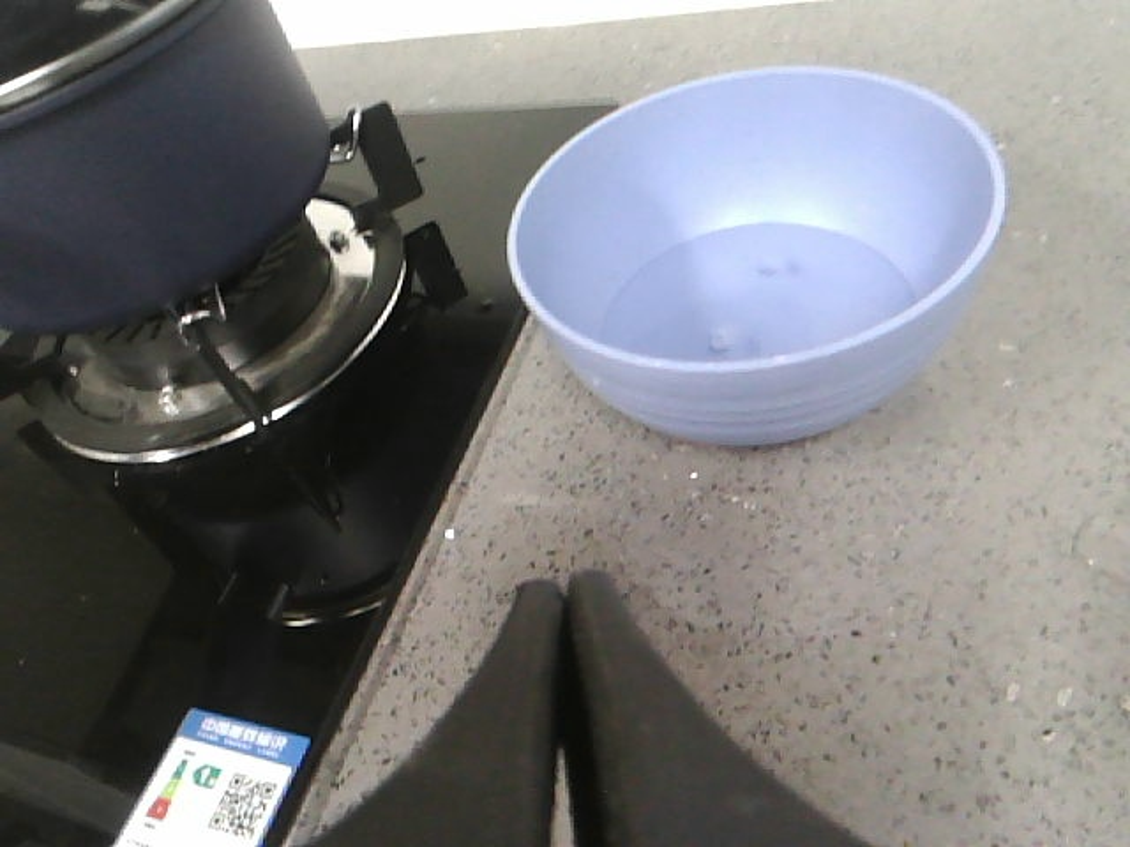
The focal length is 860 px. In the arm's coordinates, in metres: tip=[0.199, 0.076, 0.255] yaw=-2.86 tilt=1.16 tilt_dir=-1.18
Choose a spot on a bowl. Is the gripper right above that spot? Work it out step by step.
Bowl: at (751, 251)
Spot straight below the gripper: below the image
Error right in the image ≈ 0.047 m
Error up in the image ≈ 0.214 m
Image right, in the arm's axes = (cos(yaw), sin(yaw)) = (cos(-2.86), sin(-2.86)) = (-0.961, -0.278)
Image up, in the arm's axes = (-sin(yaw), cos(yaw)) = (0.278, -0.961)
Move = error right * image right + error up * image up = 0.047 * (-0.961, -0.278) + 0.214 * (0.278, -0.961) = (0.014, -0.219) m
Target = tip + move = (0.199, 0.076) + (0.014, -0.219) = (0.213, -0.143) m
Distance to move = sqrt(0.014^2 + (-0.219)^2) = 0.219 m
Lined up (within 0.02 m)? 0.219 >= 0.02, so no
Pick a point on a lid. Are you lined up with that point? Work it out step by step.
Lid: at (57, 48)
Spot straight below the gripper: below the image
Error right in the image ≈ -0.144 m
Error up in the image ≈ 0.200 m
Image right, in the arm's axes = (cos(yaw), sin(yaw)) = (cos(-2.86), sin(-2.86)) = (-0.961, -0.278)
Image up, in the arm's axes = (-sin(yaw), cos(yaw)) = (0.278, -0.961)
Move = error right * image right + error up * image up = -0.144 * (-0.961, -0.278) + 0.200 * (0.278, -0.961) = (0.194, -0.152) m
Target = tip + move = (0.199, 0.076) + (0.194, -0.152) = (0.393, -0.076) m
Distance to move = sqrt(0.194^2 + (-0.152)^2) = 0.246 m
Lined up (within 0.02 m)? 0.246 >= 0.02, so no
